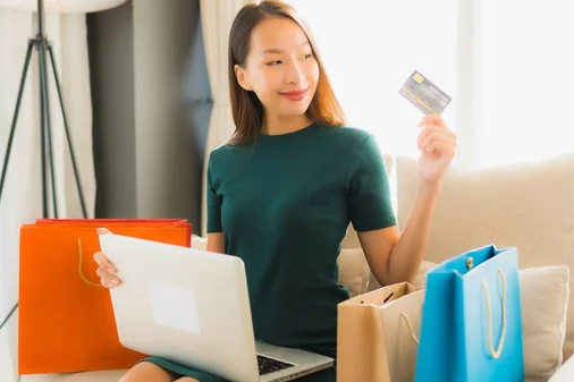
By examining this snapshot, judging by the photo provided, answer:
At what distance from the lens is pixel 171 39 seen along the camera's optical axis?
2384mm

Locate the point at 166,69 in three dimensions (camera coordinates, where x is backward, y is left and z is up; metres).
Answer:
(-2.36, 0.46, 0.47)

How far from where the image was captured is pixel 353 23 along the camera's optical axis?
2.17 metres

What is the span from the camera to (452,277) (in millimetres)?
818

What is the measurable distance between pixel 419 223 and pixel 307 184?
0.23 m

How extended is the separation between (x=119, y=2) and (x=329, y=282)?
1.31 metres

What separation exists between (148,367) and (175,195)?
1330mm

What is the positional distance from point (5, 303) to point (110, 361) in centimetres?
99

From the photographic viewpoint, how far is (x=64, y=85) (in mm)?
2334

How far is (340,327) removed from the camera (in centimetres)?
89

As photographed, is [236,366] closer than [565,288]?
Yes

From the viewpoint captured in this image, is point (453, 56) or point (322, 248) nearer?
point (322, 248)

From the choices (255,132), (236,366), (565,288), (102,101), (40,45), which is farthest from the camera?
(102,101)

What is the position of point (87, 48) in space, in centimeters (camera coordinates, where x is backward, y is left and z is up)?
(-240, 78, 56)

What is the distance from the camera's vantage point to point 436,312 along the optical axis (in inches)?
31.9

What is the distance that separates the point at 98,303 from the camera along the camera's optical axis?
1366 millimetres

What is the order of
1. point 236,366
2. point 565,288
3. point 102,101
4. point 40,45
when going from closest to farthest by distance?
point 236,366
point 565,288
point 40,45
point 102,101

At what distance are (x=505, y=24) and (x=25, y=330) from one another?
64.1 inches

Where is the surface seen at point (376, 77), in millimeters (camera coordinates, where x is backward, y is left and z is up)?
(-2140, -307, 392)

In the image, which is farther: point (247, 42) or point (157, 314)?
point (247, 42)

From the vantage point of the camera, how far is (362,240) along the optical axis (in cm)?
131

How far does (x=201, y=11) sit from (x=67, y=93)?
0.61 m

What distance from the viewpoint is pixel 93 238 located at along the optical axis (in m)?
1.35
